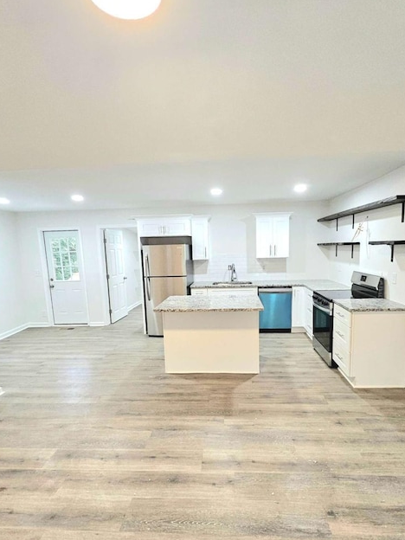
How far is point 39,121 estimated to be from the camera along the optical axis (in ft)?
7.98

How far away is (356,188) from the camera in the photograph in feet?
14.8

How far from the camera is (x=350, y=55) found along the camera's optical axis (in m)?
1.89

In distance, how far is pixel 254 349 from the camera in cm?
356

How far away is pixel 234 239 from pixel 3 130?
13.5 feet

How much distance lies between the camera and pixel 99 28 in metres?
1.79

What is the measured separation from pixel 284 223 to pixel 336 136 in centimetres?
303

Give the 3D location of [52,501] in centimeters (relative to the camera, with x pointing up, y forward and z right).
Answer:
(-149, 175, -96)

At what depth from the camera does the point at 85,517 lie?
5.33ft

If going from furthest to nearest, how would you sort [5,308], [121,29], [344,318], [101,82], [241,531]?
[5,308], [344,318], [101,82], [121,29], [241,531]

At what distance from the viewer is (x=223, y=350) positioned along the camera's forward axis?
361 cm

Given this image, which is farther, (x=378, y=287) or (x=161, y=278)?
(x=161, y=278)

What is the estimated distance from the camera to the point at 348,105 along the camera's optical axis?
2.23 metres

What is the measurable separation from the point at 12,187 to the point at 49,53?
2.81 m

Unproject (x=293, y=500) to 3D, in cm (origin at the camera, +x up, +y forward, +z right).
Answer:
(-144, 167, 57)

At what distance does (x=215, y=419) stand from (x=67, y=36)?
2.99 meters

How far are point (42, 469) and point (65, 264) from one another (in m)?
5.02

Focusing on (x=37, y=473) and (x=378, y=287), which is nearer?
(x=37, y=473)

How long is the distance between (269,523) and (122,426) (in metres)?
1.52

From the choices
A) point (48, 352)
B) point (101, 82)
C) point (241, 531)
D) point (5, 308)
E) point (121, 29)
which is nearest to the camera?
point (241, 531)

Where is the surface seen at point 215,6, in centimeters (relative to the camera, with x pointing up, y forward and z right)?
(139, 168, 7)

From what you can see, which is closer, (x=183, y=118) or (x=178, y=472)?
(x=178, y=472)

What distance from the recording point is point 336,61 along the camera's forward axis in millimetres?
1921
